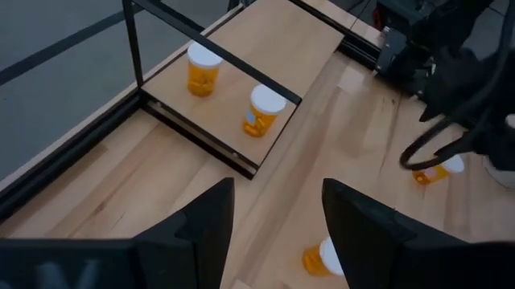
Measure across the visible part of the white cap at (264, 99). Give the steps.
Real size ~ 4.3 cm
Opposite edges: (252, 92), (281, 110)
Size in pixels = sqrt((281 - 252)**2 + (110 - 92)**2) = 34 px
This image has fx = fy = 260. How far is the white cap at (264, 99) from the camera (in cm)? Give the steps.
Depth = focal length * real size / size in pixels = 260 * 4.3 / 34 = 32.9 cm
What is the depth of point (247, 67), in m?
0.24
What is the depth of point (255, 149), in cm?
36.1
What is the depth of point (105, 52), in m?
1.48
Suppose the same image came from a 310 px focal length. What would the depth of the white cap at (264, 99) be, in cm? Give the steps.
Depth = focal length * real size / size in pixels = 310 * 4.3 / 34 = 39.2 cm
